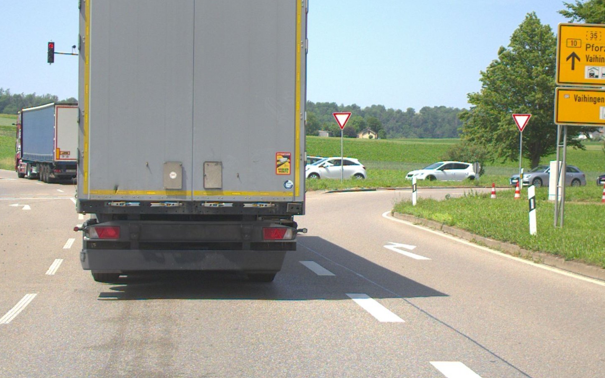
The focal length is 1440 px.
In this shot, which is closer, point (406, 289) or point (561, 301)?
point (561, 301)

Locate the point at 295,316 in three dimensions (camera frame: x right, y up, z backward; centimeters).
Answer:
(-7, -134, -1529)

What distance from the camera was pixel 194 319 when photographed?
14425 millimetres

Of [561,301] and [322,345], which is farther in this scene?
[561,301]

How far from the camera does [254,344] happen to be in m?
12.5

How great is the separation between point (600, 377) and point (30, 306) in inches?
267

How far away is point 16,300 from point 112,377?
566 centimetres

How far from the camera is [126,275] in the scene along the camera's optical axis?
18231 millimetres

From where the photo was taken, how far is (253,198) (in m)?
15.7

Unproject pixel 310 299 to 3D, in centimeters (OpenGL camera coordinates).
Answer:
(9, -125, -1635)

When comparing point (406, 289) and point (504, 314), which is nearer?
point (504, 314)

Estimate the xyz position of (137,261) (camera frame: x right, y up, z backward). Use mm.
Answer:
(-1797, -789, -15656)

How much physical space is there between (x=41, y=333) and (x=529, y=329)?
183 inches

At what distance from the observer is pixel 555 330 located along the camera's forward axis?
13879 millimetres

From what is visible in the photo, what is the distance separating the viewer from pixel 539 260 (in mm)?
24200

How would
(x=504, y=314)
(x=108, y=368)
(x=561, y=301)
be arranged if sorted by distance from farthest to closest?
(x=561, y=301) → (x=504, y=314) → (x=108, y=368)

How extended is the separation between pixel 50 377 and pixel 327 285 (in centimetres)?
844

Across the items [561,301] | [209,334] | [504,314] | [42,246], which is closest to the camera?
[209,334]

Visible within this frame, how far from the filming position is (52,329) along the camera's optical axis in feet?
43.1

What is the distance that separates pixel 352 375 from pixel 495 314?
4959 millimetres

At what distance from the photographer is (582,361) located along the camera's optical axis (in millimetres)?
11647

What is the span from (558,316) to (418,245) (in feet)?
42.0

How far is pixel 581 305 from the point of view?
1620cm
